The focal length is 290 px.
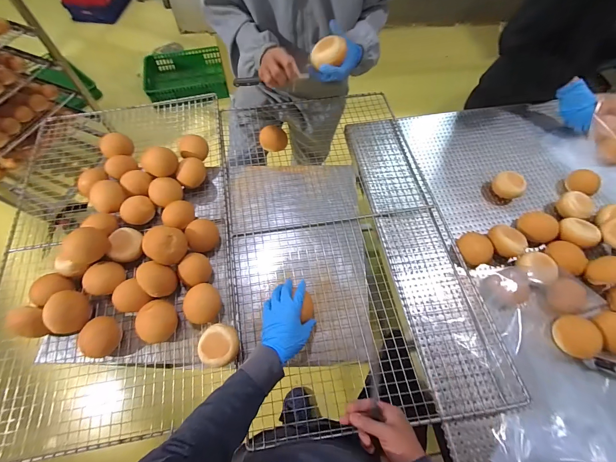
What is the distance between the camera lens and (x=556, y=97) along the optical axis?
859 mm

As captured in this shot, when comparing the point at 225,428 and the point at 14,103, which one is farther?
the point at 14,103

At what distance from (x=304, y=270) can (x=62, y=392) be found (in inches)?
21.11

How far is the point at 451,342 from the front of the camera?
0.619 m

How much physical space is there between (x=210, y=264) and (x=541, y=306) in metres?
0.745

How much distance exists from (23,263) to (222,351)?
0.550m

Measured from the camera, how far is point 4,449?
51.2 cm

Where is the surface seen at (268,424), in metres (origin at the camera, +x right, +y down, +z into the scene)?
(-0.075, 0.357, 0.538)

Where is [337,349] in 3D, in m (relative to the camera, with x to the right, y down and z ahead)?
(0.059, 0.246, 0.606)

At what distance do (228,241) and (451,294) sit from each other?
538mm

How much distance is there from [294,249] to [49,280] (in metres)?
0.531

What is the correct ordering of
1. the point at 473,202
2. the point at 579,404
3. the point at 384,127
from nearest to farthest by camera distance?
the point at 579,404 → the point at 473,202 → the point at 384,127

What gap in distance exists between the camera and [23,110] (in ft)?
4.155

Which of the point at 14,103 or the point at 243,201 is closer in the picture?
the point at 243,201

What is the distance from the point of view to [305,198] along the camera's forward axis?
0.772 meters

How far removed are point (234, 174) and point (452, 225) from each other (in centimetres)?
59.0

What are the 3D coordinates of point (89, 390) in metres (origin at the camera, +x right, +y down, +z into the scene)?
(-0.431, 0.313, 0.560)

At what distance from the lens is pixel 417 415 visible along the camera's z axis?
0.538 m

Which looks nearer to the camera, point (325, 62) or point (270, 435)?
point (270, 435)

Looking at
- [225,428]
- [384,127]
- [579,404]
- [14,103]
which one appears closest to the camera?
[225,428]

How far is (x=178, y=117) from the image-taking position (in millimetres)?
855

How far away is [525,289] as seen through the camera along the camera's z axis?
64.1cm

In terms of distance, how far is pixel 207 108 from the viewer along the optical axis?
0.866 meters
